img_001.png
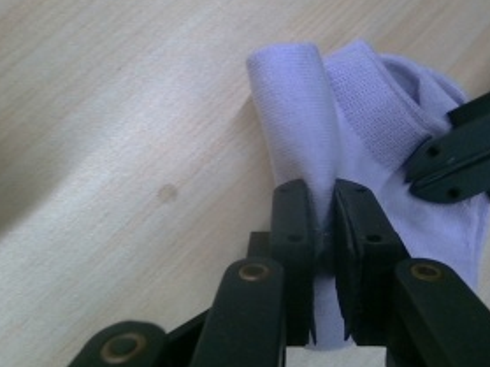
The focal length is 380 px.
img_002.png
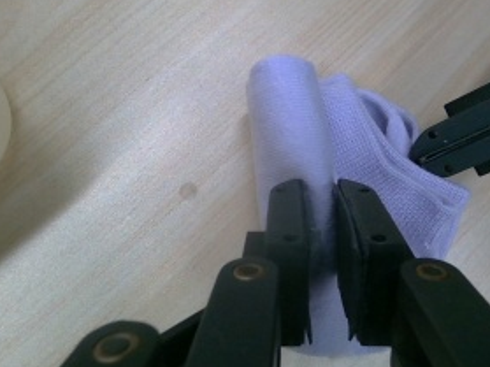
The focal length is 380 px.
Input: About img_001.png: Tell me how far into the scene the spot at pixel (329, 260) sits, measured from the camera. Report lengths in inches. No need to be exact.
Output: 4 in
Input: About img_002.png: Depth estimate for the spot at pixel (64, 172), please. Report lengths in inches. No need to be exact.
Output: 5 in
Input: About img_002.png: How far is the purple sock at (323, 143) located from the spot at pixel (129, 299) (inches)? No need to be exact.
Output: 3 in
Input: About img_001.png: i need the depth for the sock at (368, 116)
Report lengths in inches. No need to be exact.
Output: 4 in
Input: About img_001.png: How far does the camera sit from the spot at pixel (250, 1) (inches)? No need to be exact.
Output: 5 in
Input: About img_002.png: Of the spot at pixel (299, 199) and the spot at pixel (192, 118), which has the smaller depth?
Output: the spot at pixel (299, 199)
